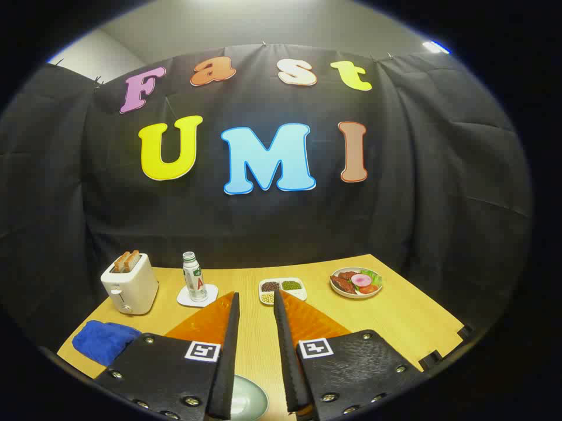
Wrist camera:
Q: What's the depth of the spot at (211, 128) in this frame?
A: 600 mm.
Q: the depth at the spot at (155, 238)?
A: 619 mm.
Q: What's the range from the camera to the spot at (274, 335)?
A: 364 mm.
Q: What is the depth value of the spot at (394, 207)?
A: 794 mm.
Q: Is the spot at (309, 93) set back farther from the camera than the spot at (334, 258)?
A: No.
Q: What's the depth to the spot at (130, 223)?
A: 584 mm.
